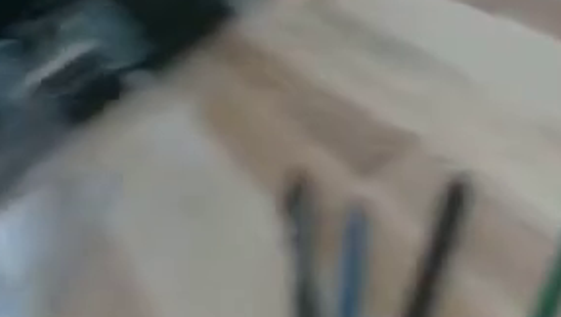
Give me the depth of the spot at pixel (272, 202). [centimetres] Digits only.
37.0
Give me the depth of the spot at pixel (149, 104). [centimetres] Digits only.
54.1
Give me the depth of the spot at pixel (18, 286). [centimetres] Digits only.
44.7
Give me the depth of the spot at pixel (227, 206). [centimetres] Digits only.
39.1
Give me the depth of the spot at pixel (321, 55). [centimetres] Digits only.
45.6
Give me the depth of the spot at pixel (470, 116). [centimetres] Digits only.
33.4
